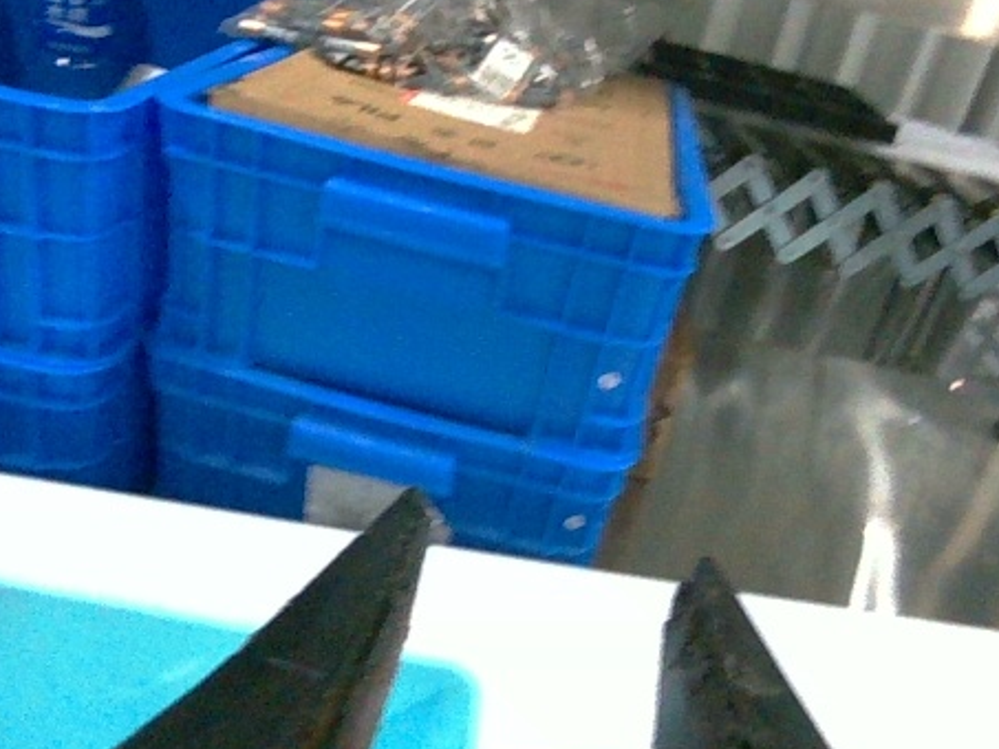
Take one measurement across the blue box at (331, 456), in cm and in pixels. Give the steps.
Actual size ≈ 29.3 cm
Opposite edges: (157, 418), (607, 517)
Size in pixels = √((607 − 157)² + (517 − 418)²) = 461 px
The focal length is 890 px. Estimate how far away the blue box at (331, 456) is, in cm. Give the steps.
Distance from the camera = focal length × actual size ÷ size in pixels = 890 × 29.3 ÷ 461 = 56.6 cm
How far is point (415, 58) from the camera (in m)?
0.678
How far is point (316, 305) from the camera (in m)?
0.518
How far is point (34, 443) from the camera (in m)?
0.527
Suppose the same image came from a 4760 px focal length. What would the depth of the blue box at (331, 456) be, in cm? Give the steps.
Distance from the camera = focal length × actual size ÷ size in pixels = 4760 × 29.3 ÷ 461 = 302.5 cm
